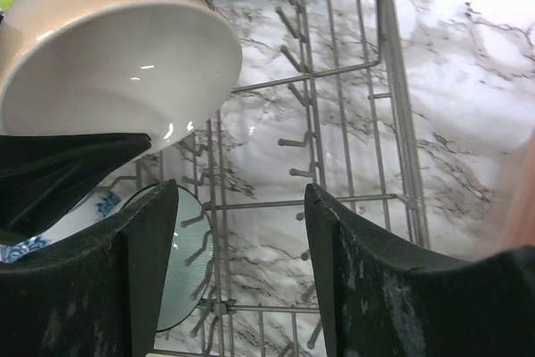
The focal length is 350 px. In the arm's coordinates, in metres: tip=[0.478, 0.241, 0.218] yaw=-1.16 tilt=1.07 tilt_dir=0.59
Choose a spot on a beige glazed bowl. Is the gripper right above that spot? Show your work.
Beige glazed bowl: pixel (110, 47)
Spot straight below the gripper: (316, 199)
Error right in the picture ≈ -0.052 m
Error up in the picture ≈ 0.064 m
Picture right, in the arm's axes = (cos(yaw), sin(yaw)) = (cos(-1.16), sin(-1.16)) = (0.399, -0.917)
Picture up, in the arm's axes = (-sin(yaw), cos(yaw)) = (0.917, 0.399)
Move = error right · picture right + error up · picture up = -0.052 · (0.399, -0.917) + 0.064 · (0.917, 0.399) = (0.038, 0.073) m
Target = tip + move = (0.478, 0.241) + (0.038, 0.073) = (0.516, 0.314) m
Distance to move = √(0.038² + 0.073²) = 0.082 m
Lined up (within 0.02 m)? 0.082 ≥ 0.02, so no
